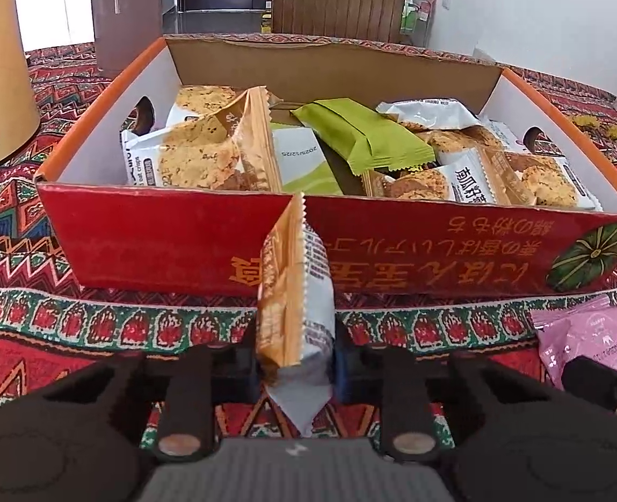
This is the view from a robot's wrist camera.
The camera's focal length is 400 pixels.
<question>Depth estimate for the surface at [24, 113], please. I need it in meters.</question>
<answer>0.28 meters or so.</answer>
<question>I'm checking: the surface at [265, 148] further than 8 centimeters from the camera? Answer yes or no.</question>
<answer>Yes.</answer>
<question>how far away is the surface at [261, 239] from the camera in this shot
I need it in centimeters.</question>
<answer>The surface at [261, 239] sits about 16 centimeters away.</answer>
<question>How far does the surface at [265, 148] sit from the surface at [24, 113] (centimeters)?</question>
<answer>roughly 27 centimeters</answer>
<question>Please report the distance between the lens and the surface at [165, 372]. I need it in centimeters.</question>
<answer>I'd say 9 centimeters.</answer>
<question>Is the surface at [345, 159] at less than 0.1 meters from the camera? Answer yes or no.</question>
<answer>No.</answer>
